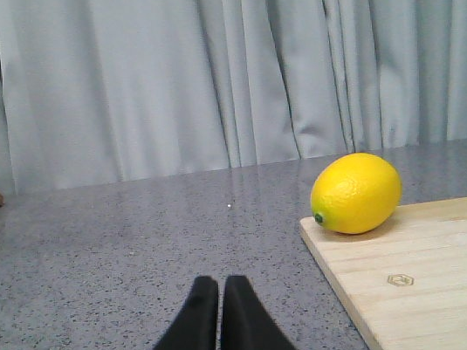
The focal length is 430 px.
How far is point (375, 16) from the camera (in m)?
0.71
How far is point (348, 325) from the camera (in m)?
0.29
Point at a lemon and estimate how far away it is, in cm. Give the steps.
Location: (355, 195)
Edge pixels: (311, 193), (401, 193)
Span in pixels = 401 - 311 = 90 px
Physical span ≈ 7.6 cm
Depth = focal length · physical span / span in pixels = 430 · 7.6 / 90 = 36.3 cm
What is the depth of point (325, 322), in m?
0.29
